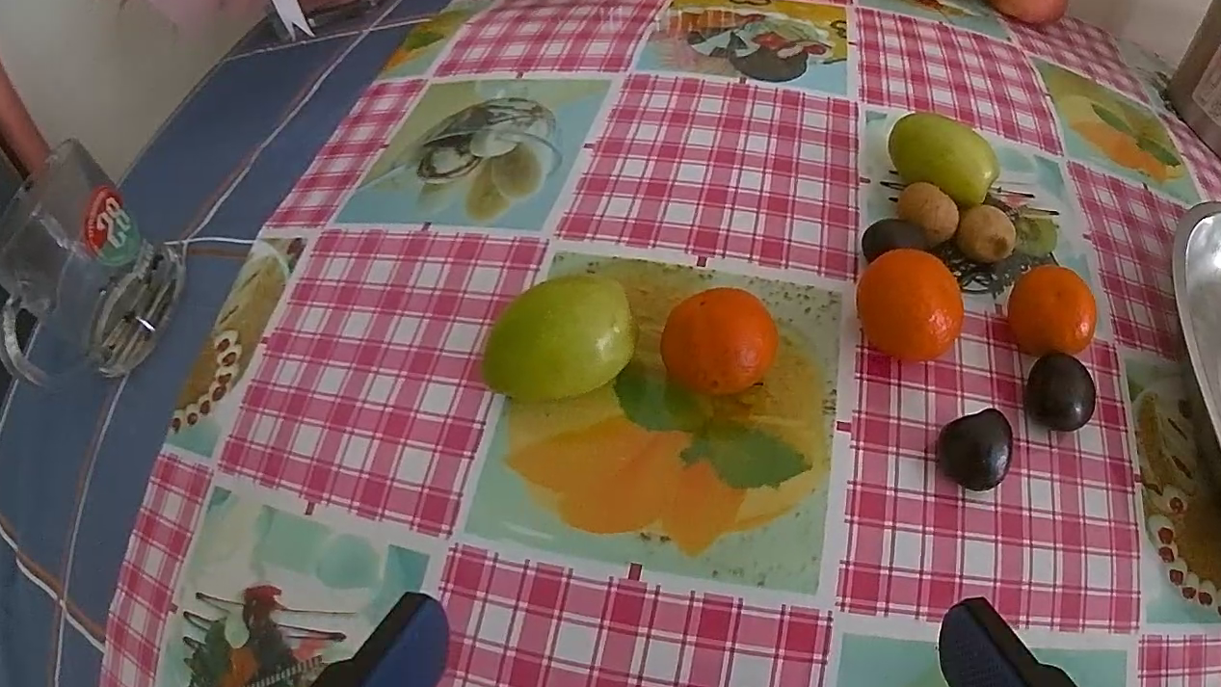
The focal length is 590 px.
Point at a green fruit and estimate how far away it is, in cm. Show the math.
Location: (563, 340)
Edges: (486, 347), (635, 328)
Size in pixels = √((635 − 486)² + (347 − 328)²) = 150 px
True size ≈ 4.8 cm
Depth = focal length × true size / size in pixels = 590 × 4.8 / 150 = 18.9 cm
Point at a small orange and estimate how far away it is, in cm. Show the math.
Location: (718, 335)
Edges: (660, 341), (778, 341)
Size in pixels = 778 − 660 = 118 px
True size ≈ 3.7 cm
Depth = focal length × true size / size in pixels = 590 × 3.7 / 118 = 18.5 cm
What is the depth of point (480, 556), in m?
0.178
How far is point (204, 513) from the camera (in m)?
0.182
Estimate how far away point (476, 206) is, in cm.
23.8
